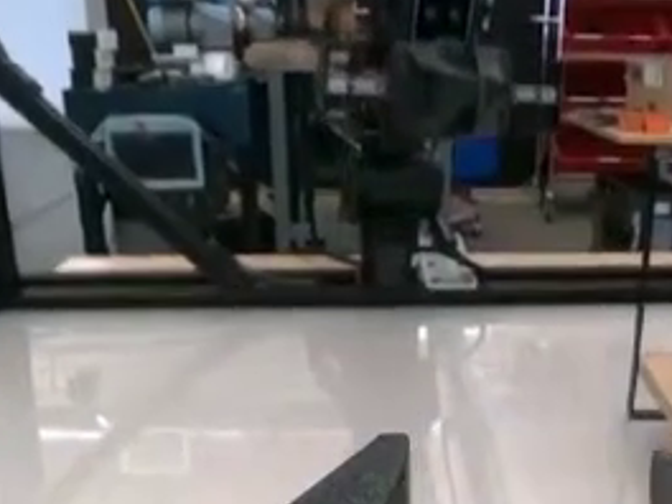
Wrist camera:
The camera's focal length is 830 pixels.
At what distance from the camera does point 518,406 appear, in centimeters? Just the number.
55.1

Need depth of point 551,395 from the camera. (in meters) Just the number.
0.566

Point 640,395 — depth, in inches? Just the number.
21.7

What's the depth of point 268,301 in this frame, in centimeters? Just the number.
74.5

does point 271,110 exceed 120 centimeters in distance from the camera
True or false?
true

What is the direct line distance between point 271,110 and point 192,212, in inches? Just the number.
16.6

